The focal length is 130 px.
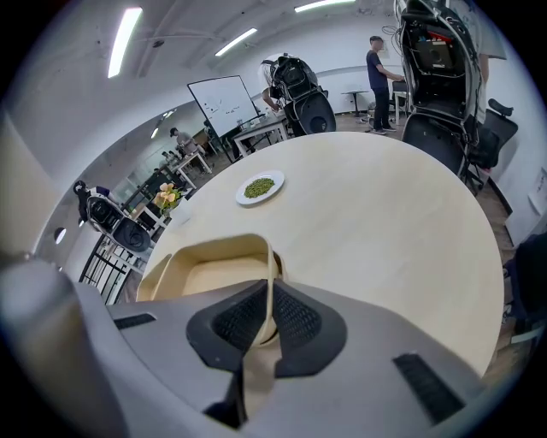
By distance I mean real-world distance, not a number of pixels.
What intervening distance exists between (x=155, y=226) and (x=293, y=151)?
3480 mm

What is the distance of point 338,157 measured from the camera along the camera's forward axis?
13.43 inches

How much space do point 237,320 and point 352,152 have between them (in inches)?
18.01

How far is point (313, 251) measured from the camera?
19.3 centimetres

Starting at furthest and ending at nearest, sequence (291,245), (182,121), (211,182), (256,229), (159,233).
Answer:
(182,121) > (159,233) > (211,182) > (256,229) > (291,245)

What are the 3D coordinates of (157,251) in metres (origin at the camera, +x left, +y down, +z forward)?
(0.455, 0.136, 0.395)

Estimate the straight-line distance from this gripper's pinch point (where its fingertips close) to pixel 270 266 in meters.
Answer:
0.013

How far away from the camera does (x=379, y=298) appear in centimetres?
11.4

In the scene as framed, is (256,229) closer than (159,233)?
Yes

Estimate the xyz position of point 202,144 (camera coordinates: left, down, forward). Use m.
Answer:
(2.633, -2.712, 4.063)

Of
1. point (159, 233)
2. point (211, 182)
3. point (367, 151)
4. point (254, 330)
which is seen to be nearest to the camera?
point (254, 330)

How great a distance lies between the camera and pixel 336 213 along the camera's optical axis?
0.223 meters

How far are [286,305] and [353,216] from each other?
7.41 inches

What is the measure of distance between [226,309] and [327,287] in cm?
13.8

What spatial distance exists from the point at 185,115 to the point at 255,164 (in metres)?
5.314

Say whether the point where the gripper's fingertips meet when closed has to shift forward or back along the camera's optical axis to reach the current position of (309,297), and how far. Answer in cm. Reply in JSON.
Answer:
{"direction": "back", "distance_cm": 3.0}

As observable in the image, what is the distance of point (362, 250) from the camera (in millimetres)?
163

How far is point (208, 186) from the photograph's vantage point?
23.80 inches

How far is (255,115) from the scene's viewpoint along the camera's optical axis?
7.055ft

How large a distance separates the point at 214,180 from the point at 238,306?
668 millimetres

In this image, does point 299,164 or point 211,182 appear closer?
point 299,164

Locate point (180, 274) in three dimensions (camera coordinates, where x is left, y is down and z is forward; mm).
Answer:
(139, 85, 159)

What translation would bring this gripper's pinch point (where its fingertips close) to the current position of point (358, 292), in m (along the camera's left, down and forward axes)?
(-0.113, 0.041, 0.025)

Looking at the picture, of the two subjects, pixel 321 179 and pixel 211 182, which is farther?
pixel 211 182

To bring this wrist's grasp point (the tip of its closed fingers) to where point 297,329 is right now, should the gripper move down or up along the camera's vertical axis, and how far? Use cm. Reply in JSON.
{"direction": "down", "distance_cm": 2.1}

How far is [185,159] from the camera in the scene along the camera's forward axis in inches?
119.34

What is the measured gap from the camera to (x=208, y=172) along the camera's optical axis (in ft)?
11.673
